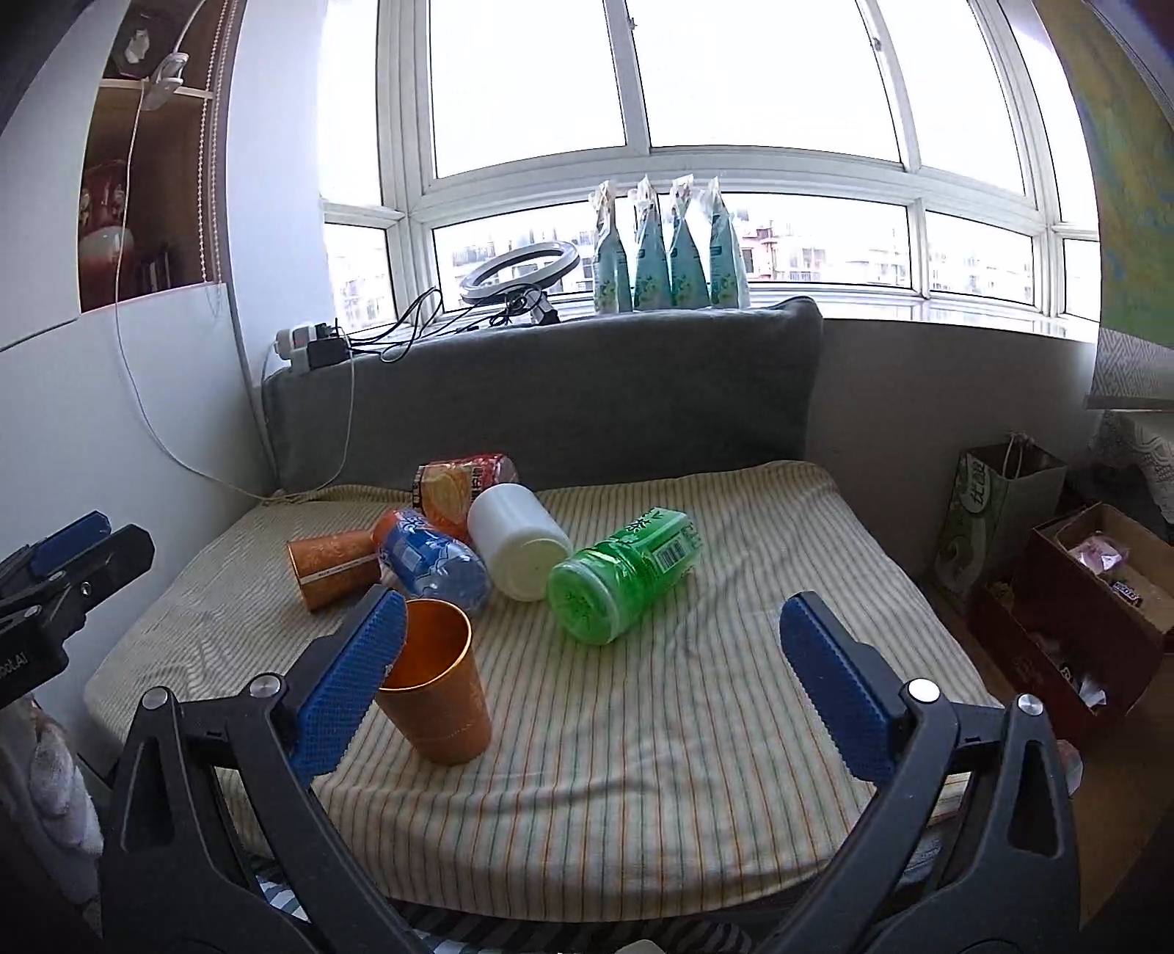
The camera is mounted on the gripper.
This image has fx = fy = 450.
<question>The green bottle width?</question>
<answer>~2.3 inches</answer>
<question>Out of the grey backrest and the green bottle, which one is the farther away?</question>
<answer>the grey backrest</answer>
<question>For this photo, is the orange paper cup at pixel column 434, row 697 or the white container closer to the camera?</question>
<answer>the orange paper cup</answer>
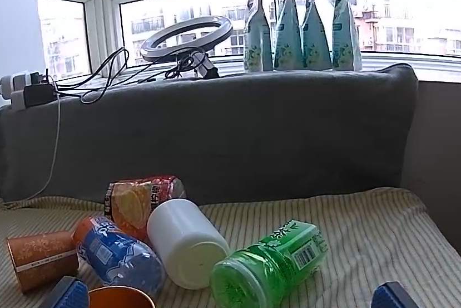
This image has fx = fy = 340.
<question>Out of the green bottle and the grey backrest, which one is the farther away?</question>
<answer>the grey backrest</answer>
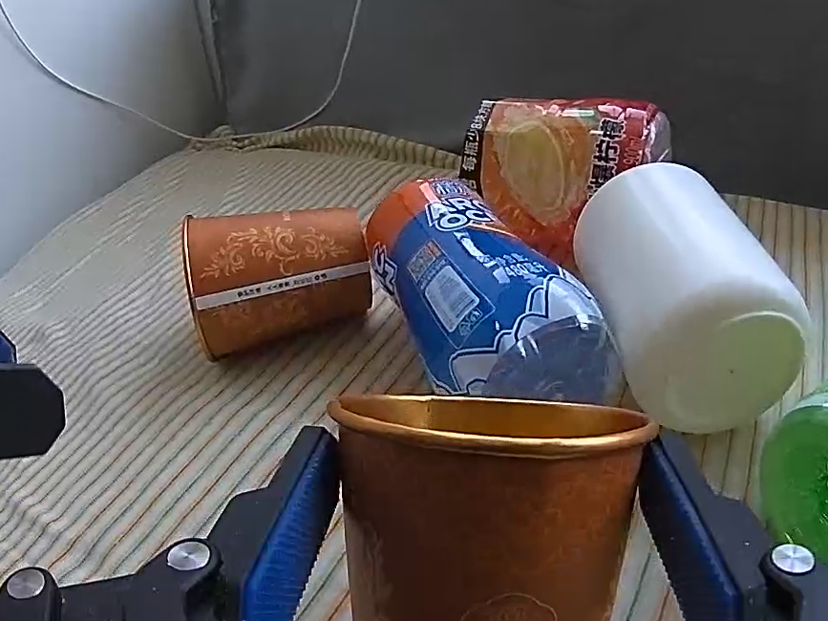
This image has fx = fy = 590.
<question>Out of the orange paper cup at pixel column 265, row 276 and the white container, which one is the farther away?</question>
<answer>the orange paper cup</answer>
